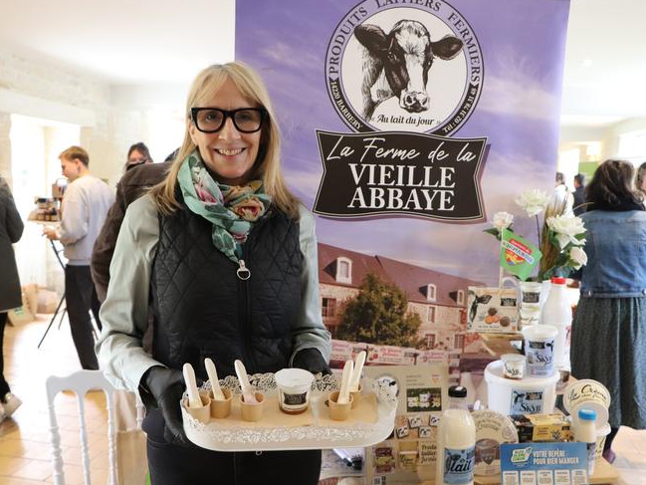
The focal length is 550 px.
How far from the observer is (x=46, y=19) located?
15.1 feet

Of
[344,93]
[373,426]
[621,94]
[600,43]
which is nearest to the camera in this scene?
[373,426]

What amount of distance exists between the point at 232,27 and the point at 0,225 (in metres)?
2.56

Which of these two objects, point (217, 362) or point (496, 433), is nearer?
point (217, 362)

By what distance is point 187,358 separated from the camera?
1.18m

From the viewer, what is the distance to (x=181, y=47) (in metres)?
5.43

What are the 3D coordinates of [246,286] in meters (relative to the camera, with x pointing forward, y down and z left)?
(1.18, 0.09, 0.16)

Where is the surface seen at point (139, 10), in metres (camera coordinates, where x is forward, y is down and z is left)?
(4.28, -1.80, 1.42)

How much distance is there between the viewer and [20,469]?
2.80 m

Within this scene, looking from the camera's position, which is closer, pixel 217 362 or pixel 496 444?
pixel 217 362

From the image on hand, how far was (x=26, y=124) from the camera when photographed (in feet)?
21.9

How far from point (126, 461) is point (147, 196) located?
100 cm

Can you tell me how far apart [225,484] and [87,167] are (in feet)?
11.3

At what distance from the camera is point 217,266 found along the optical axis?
1.18m

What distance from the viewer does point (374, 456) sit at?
1640 mm

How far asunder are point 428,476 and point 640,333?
64.4 inches

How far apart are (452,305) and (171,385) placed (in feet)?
4.55

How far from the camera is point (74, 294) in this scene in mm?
3814

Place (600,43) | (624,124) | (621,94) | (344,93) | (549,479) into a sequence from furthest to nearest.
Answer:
(624,124) > (621,94) > (600,43) > (344,93) > (549,479)

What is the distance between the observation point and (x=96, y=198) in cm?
391

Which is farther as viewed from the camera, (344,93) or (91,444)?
(91,444)

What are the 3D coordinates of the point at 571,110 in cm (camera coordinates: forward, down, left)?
(732, -179, -337)

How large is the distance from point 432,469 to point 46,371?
3.61 m
